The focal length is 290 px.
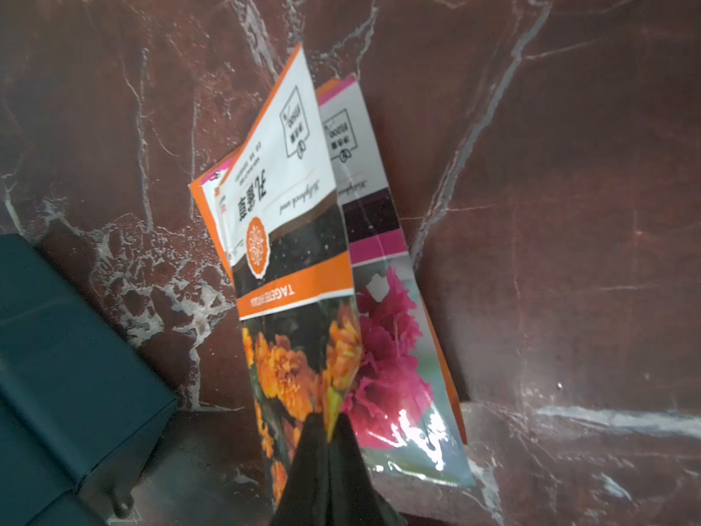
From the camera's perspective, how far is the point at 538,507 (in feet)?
0.539

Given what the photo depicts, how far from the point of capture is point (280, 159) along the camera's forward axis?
0.107 meters

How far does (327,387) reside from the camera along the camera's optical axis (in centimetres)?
8.6

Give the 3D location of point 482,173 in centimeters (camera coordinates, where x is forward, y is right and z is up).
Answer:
(13.2, 5.6, 3.6)

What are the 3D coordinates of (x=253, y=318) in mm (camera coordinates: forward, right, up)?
(130, -44, -23)

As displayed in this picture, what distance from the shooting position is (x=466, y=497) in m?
0.176

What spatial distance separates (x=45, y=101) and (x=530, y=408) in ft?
1.188

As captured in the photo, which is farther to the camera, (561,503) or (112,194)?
(112,194)

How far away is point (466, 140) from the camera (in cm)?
13.0

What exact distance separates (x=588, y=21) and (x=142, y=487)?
0.457m

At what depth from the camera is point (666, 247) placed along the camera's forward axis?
122mm

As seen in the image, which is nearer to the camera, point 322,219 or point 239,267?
point 322,219

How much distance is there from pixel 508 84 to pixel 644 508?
7.32 inches

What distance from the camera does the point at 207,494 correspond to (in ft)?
0.839

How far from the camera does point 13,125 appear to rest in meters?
0.214

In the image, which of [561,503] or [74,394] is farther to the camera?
[74,394]

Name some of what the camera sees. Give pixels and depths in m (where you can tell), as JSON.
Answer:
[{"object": "glossy orange-marigold seed packet", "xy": [289, 218], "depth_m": 0.102}, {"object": "pink-bloom packet", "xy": [384, 355]}]

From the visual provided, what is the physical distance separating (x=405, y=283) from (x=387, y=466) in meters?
0.088
